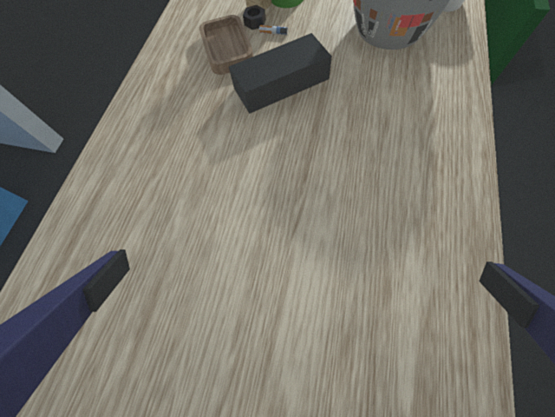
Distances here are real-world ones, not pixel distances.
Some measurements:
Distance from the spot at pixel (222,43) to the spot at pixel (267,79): 14.2 centimetres
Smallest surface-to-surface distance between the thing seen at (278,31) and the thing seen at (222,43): 2.3 centimetres
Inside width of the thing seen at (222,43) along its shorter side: 5.4 centimetres
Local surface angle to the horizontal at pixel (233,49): 0°
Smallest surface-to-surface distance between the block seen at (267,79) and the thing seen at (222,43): 2.9 centimetres
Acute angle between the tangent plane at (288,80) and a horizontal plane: 89°
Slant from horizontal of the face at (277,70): 0°
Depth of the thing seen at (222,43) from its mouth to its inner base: 1.2 centimetres
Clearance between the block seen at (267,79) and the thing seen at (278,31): 5.8 centimetres
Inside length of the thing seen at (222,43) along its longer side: 8.8 centimetres
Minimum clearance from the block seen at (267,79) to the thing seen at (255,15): 9.7 centimetres
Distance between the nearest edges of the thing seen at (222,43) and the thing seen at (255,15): 0.7 centimetres
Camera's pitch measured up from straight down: 24°
